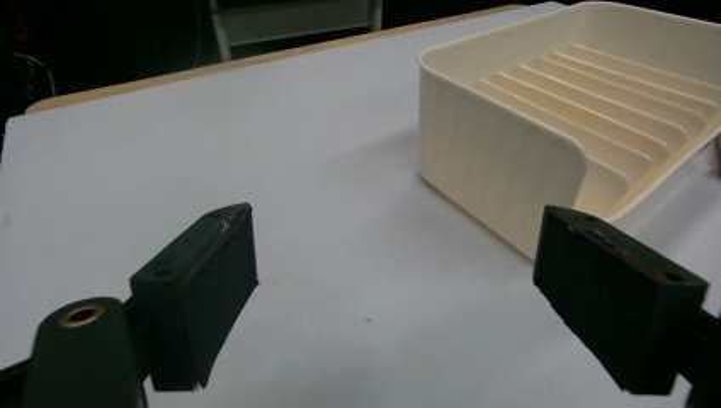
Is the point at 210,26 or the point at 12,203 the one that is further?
the point at 210,26

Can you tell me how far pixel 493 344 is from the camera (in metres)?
0.192

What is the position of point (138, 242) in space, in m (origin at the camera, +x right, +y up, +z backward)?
(-0.144, -0.025, -0.238)

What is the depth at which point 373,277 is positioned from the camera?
22.2 centimetres

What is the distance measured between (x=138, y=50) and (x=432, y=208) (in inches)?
61.52

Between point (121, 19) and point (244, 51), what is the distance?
0.523m

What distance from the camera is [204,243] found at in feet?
0.247

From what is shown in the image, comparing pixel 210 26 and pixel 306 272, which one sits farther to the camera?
pixel 210 26

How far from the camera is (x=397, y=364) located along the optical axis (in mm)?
184

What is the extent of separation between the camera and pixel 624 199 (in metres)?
0.200

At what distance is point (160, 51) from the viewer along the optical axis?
1387mm

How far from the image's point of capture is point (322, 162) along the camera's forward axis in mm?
303

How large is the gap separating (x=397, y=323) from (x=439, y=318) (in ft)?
0.078

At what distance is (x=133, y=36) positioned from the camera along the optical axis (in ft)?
4.492

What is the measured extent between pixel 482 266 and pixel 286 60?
35.1cm

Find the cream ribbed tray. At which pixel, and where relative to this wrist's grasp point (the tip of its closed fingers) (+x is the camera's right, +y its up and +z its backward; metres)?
(546, 111), offset (0.114, 0.069, -0.130)

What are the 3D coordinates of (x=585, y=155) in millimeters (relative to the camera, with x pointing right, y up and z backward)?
(101, 22, -165)

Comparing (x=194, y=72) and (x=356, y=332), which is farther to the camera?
(x=194, y=72)
